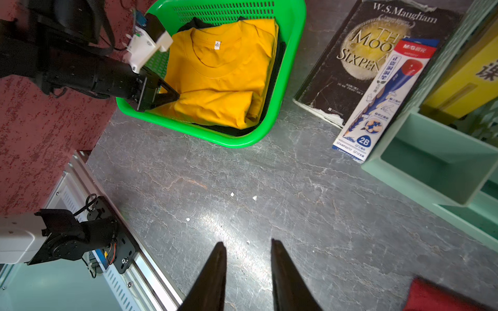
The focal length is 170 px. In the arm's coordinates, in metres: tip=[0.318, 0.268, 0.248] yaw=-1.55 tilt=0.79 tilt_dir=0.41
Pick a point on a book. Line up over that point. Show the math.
Book: at (350, 67)
Spot straight below the gripper: (294, 217)
Gap right in the picture ≈ 0.112 m
Gap up in the picture ≈ 0.238 m
Picture right, in the arm's axes = (cos(yaw), sin(yaw)) = (cos(-1.55), sin(-1.55)) = (0.021, -1.000)
Picture up, in the arm's axes = (-sin(yaw), cos(yaw)) = (1.000, 0.021)
Move = gap right * picture right + gap up * picture up = 0.112 * (0.021, -1.000) + 0.238 * (1.000, 0.021) = (0.240, -0.107) m
Goal = tip + move = (0.318, 0.268) + (0.240, -0.107) = (0.558, 0.161) m
Length of the move = sqrt(0.240^2 + (-0.107)^2) = 0.263 m
Already lined up (within 0.02 m)? 0.263 >= 0.02, so no
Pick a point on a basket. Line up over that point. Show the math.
Basket: at (292, 53)
Spot straight below the gripper: (294, 217)
Gap right in the picture ≈ 0.023 m
Gap up in the picture ≈ 0.228 m
Picture right, in the arm's axes = (cos(yaw), sin(yaw)) = (cos(-1.55), sin(-1.55)) = (0.021, -1.000)
Picture up, in the arm's axes = (-sin(yaw), cos(yaw)) = (1.000, 0.021)
Move = gap right * picture right + gap up * picture up = 0.023 * (0.021, -1.000) + 0.228 * (1.000, 0.021) = (0.228, -0.018) m
Goal = tip + move = (0.318, 0.268) + (0.228, -0.018) = (0.546, 0.250) m
Length of the move = sqrt(0.228^2 + (-0.018)^2) = 0.229 m
Already lined up (within 0.02 m)? 0.229 >= 0.02, so no
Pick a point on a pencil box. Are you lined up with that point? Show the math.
Pencil box: at (382, 100)
Spot straight below the gripper: (294, 217)
Gap right in the picture ≈ 0.143 m
Gap up in the picture ≈ 0.163 m
Picture right, in the arm's axes = (cos(yaw), sin(yaw)) = (cos(-1.55), sin(-1.55)) = (0.021, -1.000)
Picture up, in the arm's axes = (-sin(yaw), cos(yaw)) = (1.000, 0.021)
Move = gap right * picture right + gap up * picture up = 0.143 * (0.021, -1.000) + 0.163 * (1.000, 0.021) = (0.166, -0.140) m
Goal = tip + move = (0.318, 0.268) + (0.166, -0.140) = (0.484, 0.128) m
Length of the move = sqrt(0.166^2 + (-0.140)^2) = 0.217 m
Lined up (within 0.02 m)? 0.217 >= 0.02, so no
